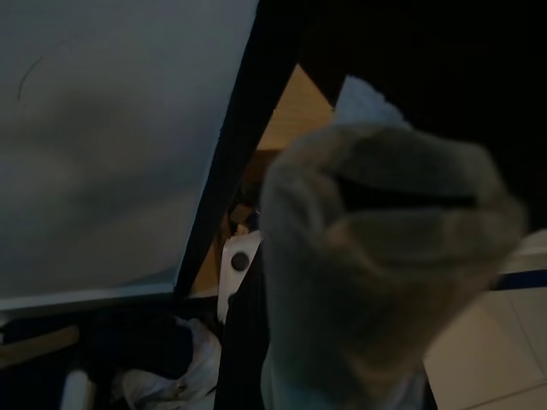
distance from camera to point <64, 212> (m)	0.326
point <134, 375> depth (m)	0.602
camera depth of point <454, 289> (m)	0.078
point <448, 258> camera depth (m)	0.075
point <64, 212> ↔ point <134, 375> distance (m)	0.404
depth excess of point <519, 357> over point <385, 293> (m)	0.840
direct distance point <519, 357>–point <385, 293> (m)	1.123
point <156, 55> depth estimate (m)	0.174
